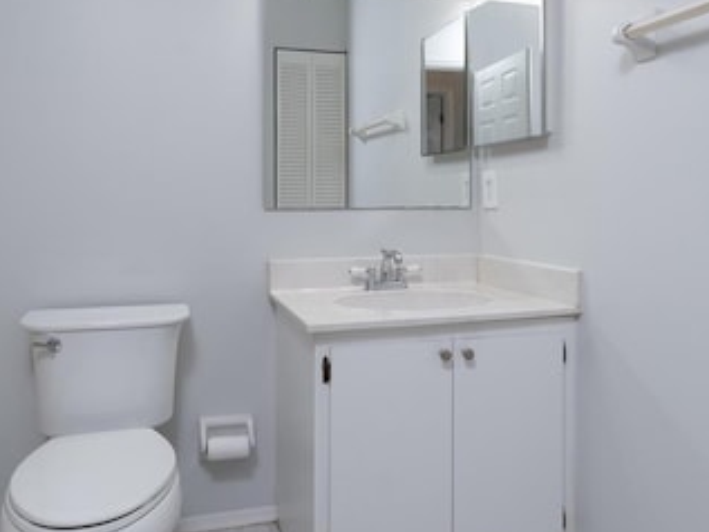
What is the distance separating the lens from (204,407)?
2.06 m

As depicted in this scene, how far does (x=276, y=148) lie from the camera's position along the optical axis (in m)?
2.04

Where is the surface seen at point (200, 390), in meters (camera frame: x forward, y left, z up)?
(2.05, 0.49, -0.39)

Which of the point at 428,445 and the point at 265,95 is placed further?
the point at 265,95

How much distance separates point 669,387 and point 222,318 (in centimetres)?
130

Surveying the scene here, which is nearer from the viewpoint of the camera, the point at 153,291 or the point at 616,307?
the point at 616,307

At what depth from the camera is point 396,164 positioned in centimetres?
217

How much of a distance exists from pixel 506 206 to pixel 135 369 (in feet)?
4.07

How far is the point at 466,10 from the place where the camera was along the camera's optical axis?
2.17 m

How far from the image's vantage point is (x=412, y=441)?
1613 mm

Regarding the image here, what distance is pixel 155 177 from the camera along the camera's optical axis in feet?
6.39

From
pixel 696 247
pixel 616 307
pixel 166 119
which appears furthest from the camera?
pixel 166 119

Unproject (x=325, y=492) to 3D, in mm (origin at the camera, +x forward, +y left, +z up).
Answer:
(1580, 69, -545)

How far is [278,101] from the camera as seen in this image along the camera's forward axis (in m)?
2.03

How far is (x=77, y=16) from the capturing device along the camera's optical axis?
72.6 inches

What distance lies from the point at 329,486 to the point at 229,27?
1.40 m

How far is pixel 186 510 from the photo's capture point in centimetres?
208

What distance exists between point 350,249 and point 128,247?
71cm

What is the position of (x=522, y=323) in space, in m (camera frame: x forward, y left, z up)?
(1.67, -0.45, -0.15)

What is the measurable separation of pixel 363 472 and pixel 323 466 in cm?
10

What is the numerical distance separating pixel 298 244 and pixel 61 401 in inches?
32.3

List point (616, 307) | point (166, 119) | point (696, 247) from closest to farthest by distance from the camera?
point (696, 247) → point (616, 307) → point (166, 119)
